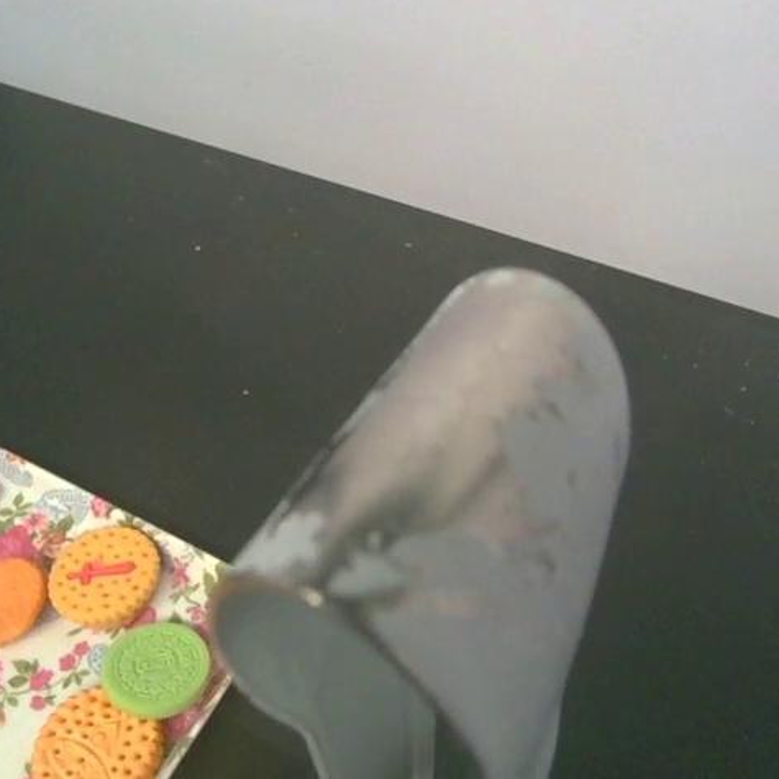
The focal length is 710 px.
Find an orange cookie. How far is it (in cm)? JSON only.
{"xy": [102, 583], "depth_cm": 32.0}
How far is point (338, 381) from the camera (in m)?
0.437
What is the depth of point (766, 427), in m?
0.434
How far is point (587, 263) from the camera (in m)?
0.541
